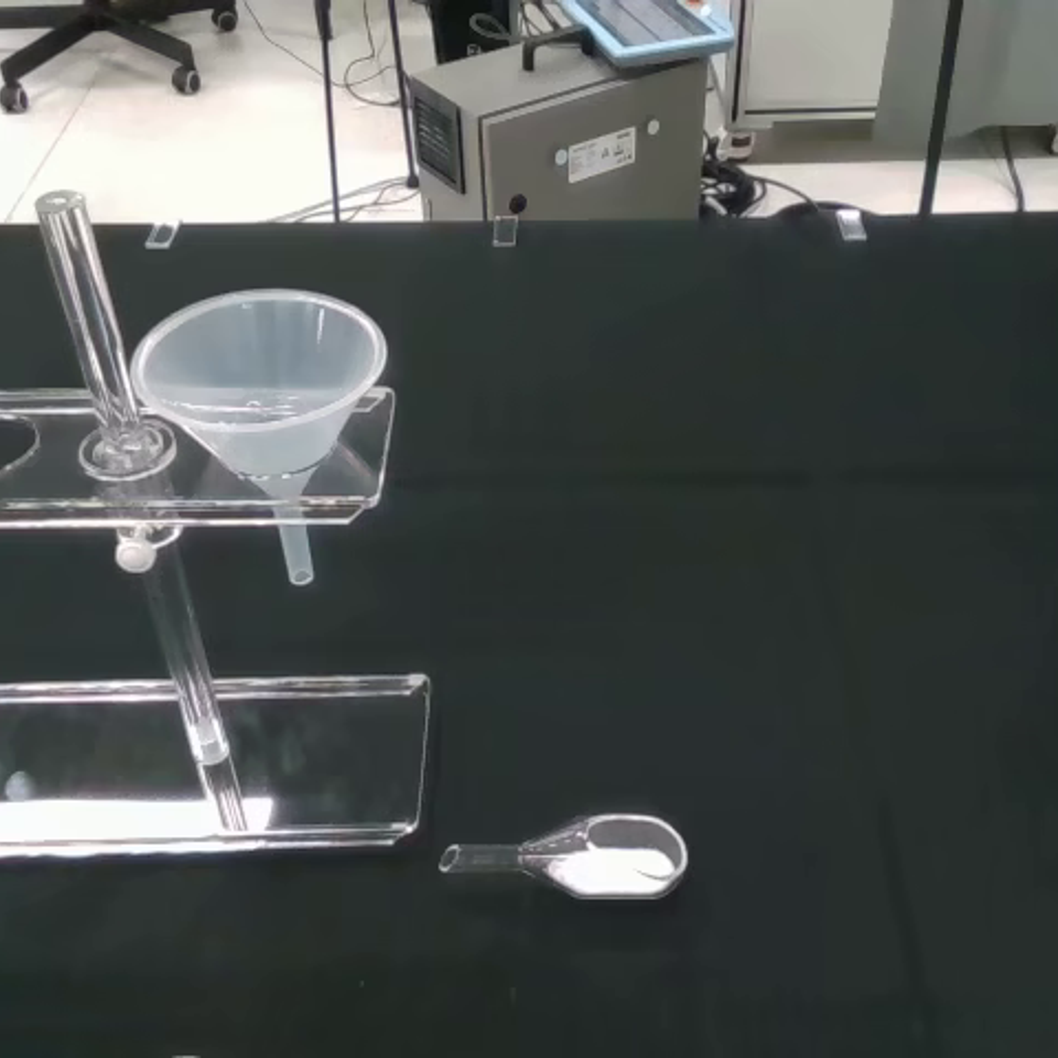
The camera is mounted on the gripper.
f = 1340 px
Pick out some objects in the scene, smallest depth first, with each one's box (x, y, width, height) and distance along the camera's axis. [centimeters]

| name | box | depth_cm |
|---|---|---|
| clear glass tube | [35, 192, 106, 253] | 46.5 |
| clear plastic funnel | [132, 289, 254, 295] | 52.5 |
| clear glass tube | [143, 542, 86, 223] | 56.9 |
| clear glass scoop | [439, 816, 249, 83] | 58.5 |
| gray metal box | [408, 46, 300, 174] | 200.4 |

